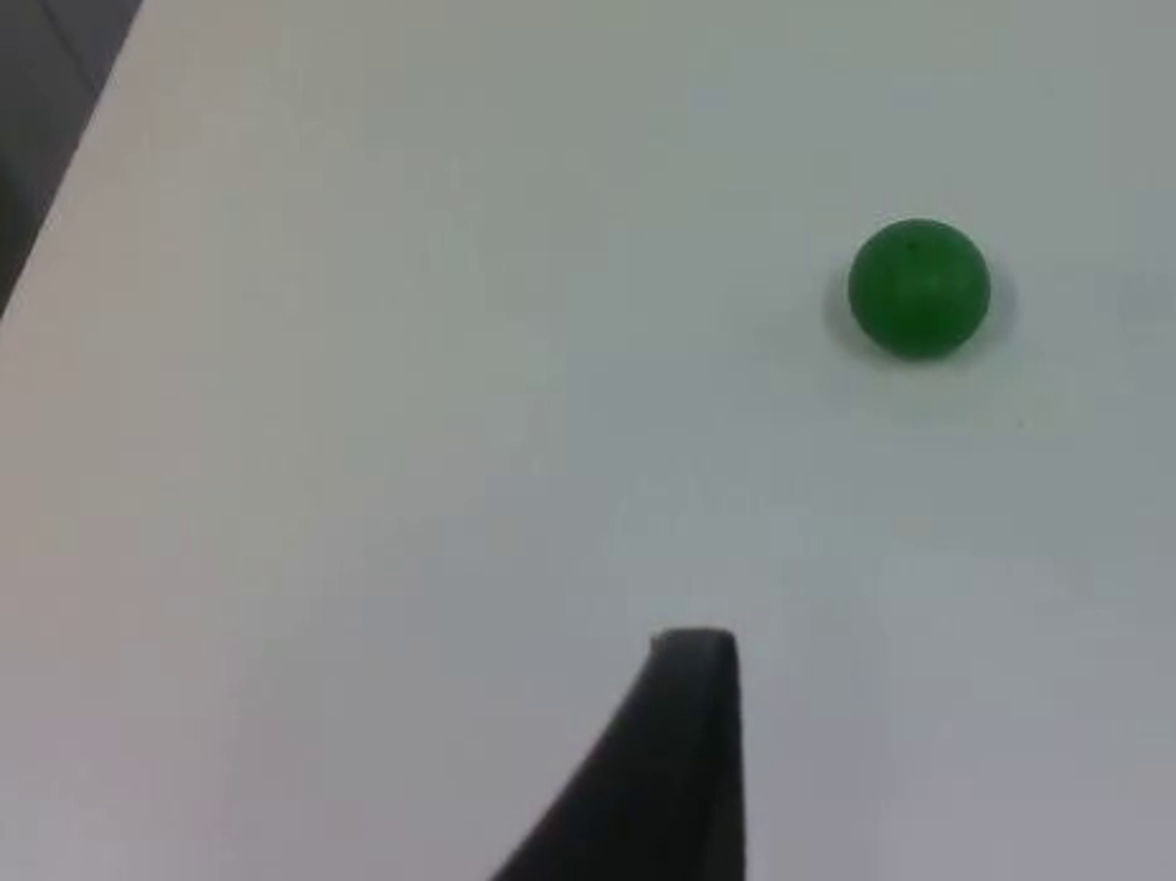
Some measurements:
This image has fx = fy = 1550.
<question>how wide would u say the ball at (x=920, y=290) is</question>
<answer>45 millimetres</answer>
